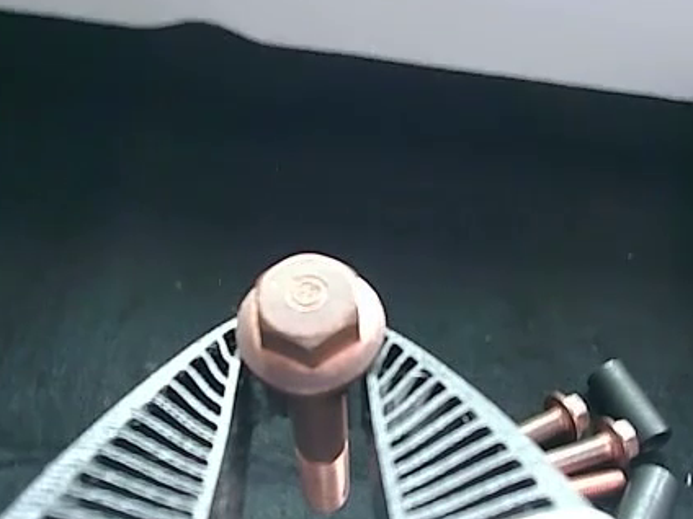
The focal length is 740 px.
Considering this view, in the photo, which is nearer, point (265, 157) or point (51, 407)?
point (51, 407)

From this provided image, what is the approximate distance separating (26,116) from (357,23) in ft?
0.681

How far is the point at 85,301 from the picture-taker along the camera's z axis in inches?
12.19

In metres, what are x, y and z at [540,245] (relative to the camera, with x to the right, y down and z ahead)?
(0.103, -0.007, 0.394)

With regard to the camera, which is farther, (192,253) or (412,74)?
(412,74)

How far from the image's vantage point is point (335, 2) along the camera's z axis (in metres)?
0.459

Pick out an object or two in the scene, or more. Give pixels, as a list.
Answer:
- copper bolt [311,320]

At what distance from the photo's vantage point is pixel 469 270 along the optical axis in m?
0.370

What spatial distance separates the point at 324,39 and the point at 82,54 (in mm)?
150

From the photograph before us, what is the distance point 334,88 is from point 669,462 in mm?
286

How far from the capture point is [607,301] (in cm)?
37.4

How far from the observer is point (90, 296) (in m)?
0.312

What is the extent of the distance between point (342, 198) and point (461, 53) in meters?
0.169

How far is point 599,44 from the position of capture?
49.2cm

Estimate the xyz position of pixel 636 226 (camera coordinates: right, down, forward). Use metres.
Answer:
(0.167, -0.019, 0.423)

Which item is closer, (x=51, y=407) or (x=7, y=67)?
(x=51, y=407)

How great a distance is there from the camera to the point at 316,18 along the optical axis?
18.41 inches

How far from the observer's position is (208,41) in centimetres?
48.5
